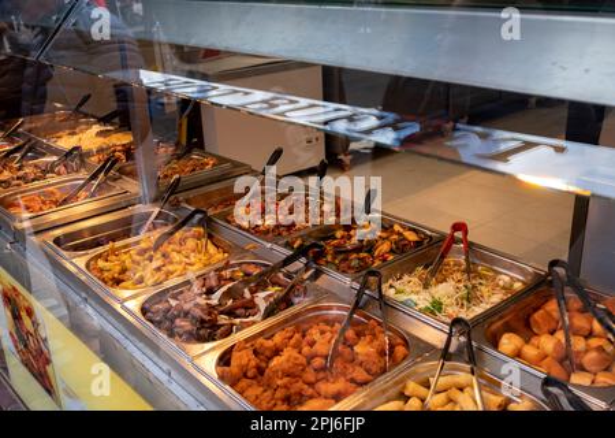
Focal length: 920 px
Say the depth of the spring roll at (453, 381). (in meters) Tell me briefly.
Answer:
1.33 metres from the camera.
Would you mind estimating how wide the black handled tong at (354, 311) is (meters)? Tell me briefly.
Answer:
Around 0.07 metres across.
